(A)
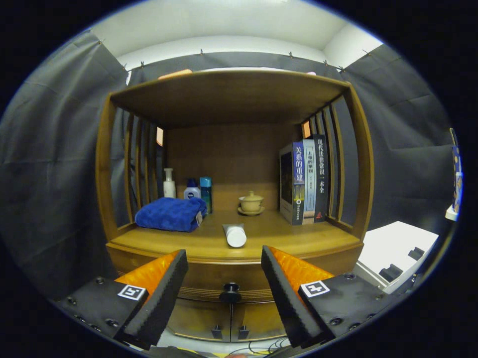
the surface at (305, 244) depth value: 29 centimetres
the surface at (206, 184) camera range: 57 centimetres
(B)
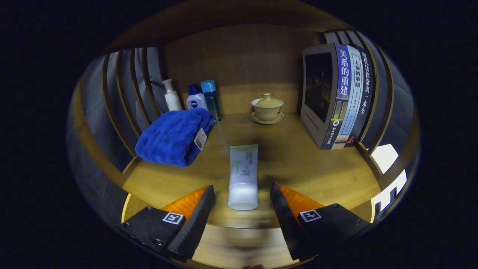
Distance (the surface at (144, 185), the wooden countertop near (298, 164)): 31 centimetres
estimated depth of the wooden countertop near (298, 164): 20 centimetres
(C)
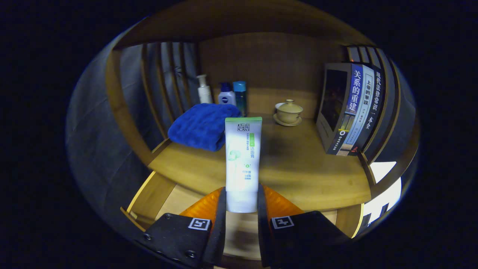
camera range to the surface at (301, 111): 32 centimetres
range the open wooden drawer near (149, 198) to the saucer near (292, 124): 47 centimetres
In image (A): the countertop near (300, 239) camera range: 32 centimetres
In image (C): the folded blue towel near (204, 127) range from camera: 29 centimetres
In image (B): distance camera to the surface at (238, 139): 29 centimetres
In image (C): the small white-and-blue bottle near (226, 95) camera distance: 39 centimetres
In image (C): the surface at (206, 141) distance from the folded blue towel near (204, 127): 5 centimetres
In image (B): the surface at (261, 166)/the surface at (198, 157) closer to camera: the surface at (261, 166)
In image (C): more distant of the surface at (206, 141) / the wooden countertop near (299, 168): the surface at (206, 141)
